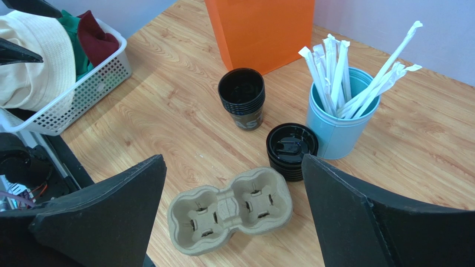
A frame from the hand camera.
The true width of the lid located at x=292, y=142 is 8.8 centimeters.
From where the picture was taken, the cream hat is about 54.0 centimeters away.
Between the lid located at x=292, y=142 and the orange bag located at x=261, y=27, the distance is 25.4 centimeters.
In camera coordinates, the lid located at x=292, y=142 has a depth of 43.8 centimeters.
